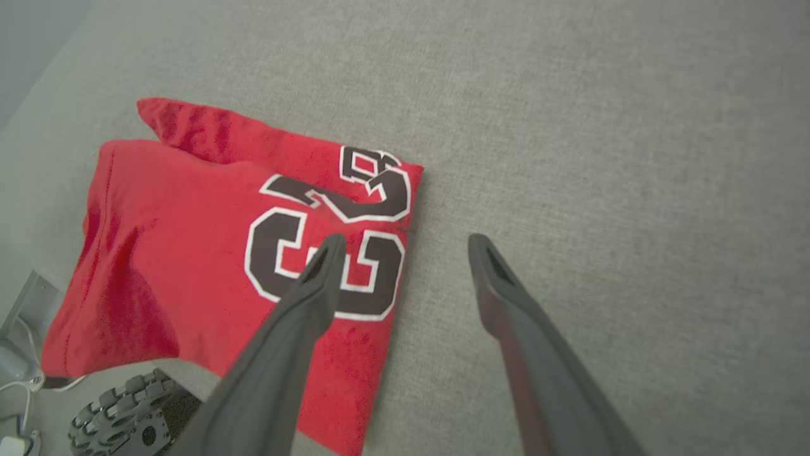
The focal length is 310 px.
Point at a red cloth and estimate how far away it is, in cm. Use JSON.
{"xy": [198, 204], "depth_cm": 16.9}
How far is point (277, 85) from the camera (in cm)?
24.1
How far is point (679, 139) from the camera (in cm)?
15.7
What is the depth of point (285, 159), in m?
0.205
